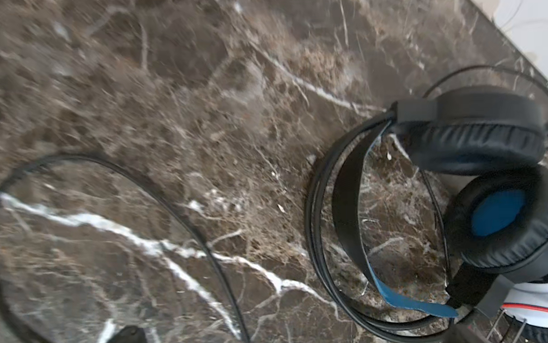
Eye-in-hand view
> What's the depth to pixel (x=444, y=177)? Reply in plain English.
Pixel (x=444, y=177) lies at roughly 30.8 cm from the camera.
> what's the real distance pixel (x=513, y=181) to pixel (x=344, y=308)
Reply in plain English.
The distance of pixel (x=513, y=181) from pixel (x=344, y=308) is about 17.8 cm.
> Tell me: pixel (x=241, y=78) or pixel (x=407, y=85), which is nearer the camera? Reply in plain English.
From the camera's viewpoint, the closer of pixel (x=241, y=78) and pixel (x=407, y=85) is pixel (x=241, y=78).
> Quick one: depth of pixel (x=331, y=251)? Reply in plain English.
From the viewpoint of this photo, pixel (x=331, y=251) is 26.4 cm away.
